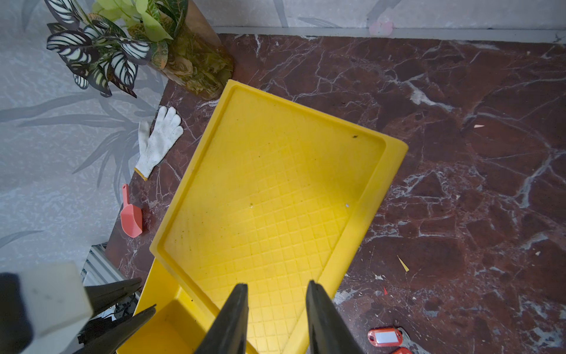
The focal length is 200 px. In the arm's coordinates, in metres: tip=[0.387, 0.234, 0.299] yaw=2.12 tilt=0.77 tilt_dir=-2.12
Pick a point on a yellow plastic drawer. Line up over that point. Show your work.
Yellow plastic drawer: at (289, 173)
Spot straight below the gripper: (312, 265)
Gap right in the image ≈ -0.018 m
Gap up in the image ≈ 0.070 m
Image right, in the arm's axes = (cos(yaw), sin(yaw)) = (cos(2.12), sin(2.12)) = (-0.522, 0.853)
Image up, in the arm's axes = (-sin(yaw), cos(yaw)) = (-0.853, -0.522)
Move = gap right * image right + gap up * image up = -0.018 * (-0.522, 0.853) + 0.070 * (-0.853, -0.522) = (-0.050, -0.052) m
Goal = tip + move = (0.387, 0.234) + (-0.050, -0.052) = (0.337, 0.182) m
Distance to move = sqrt((-0.050)^2 + (-0.052)^2) = 0.072 m
Lined up to begin with (within 0.02 m)? 0.072 >= 0.02, so no
